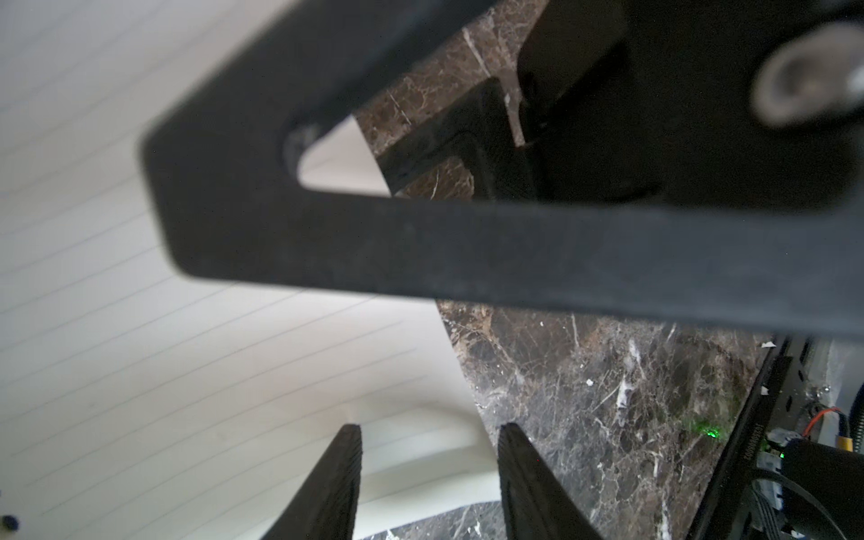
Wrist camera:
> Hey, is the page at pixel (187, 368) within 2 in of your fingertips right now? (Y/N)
N
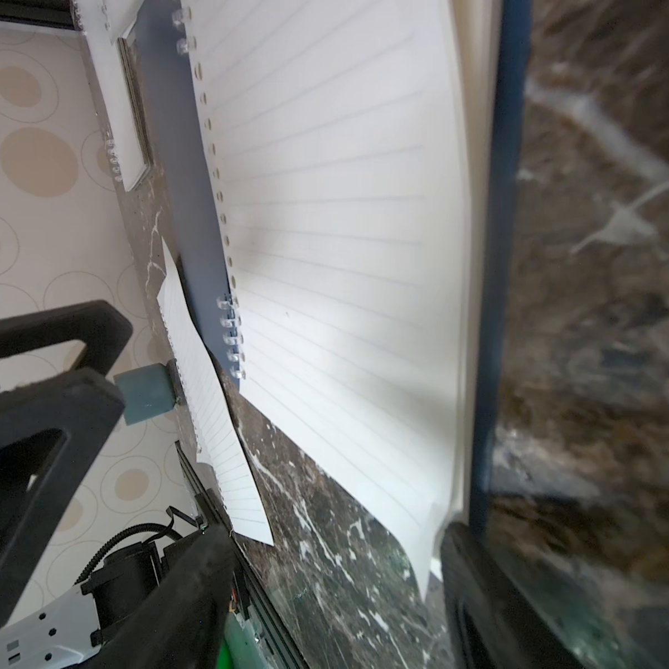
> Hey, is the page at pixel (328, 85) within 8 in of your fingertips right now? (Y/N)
Y
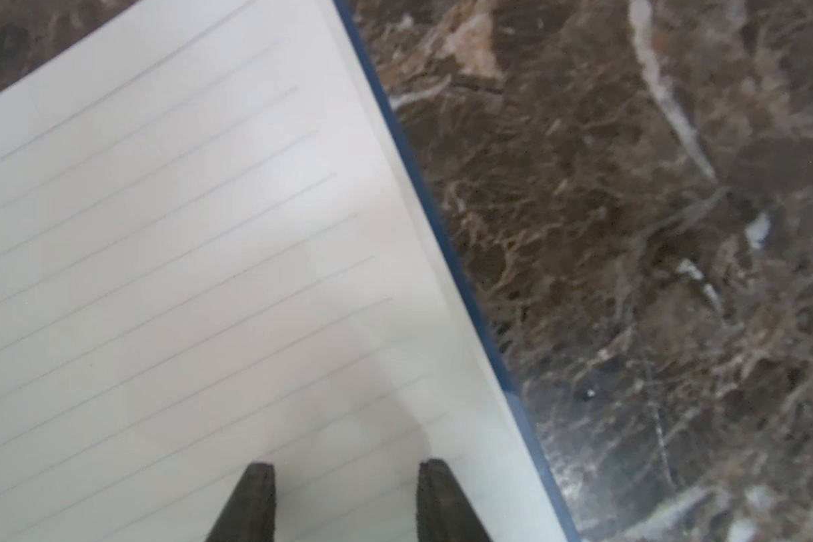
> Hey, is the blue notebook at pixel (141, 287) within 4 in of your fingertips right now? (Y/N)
Y
